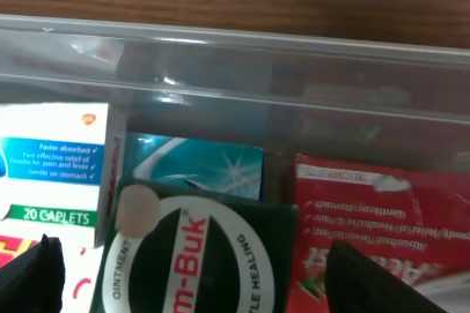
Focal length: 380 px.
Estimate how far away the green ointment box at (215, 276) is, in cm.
12.3
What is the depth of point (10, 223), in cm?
12.7
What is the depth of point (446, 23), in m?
0.193
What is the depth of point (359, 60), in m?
0.093
